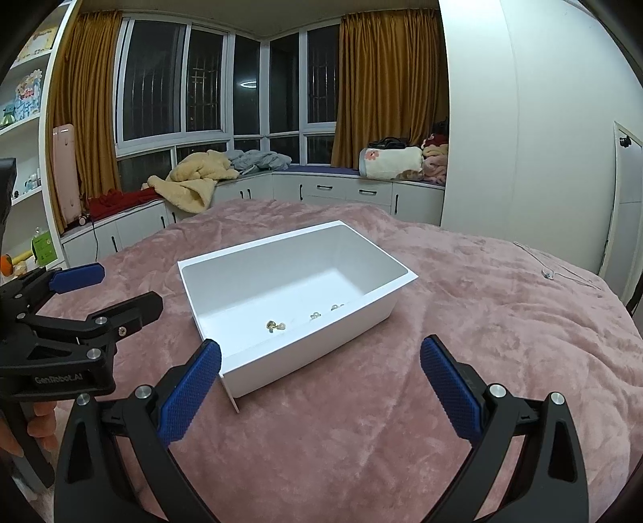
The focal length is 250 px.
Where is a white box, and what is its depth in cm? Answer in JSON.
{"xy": [289, 276], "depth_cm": 42.9}
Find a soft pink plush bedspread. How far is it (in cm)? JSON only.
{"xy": [351, 438], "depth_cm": 22.0}
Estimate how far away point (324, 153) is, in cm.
238.2
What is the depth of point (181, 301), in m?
0.435
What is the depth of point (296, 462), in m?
0.190
